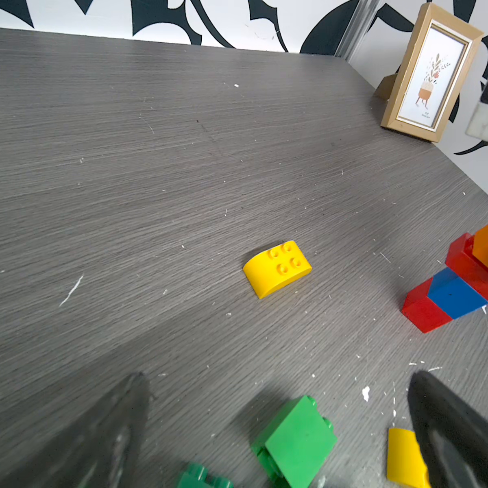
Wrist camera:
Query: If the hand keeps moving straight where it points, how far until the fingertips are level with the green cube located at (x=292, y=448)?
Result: About 2.9 centimetres along the axis.
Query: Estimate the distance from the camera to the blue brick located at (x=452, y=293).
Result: It's about 25.0 centimetres away.
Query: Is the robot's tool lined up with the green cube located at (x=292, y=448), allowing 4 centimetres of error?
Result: no
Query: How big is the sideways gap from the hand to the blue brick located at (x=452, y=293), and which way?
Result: 16.4 centimetres to the right to line up with the blue brick located at (x=452, y=293).
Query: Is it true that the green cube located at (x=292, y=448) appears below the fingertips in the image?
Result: Yes.
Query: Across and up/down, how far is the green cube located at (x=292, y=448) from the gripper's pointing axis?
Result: In the end effector's frame, pointing the fingers straight at the green cube located at (x=292, y=448) calls for a shift of 1.1 centimetres to the right and 9.1 centimetres down.
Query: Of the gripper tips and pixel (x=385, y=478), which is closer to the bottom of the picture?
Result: Pixel (x=385, y=478) is nearer the bottom of the picture than the gripper tips.
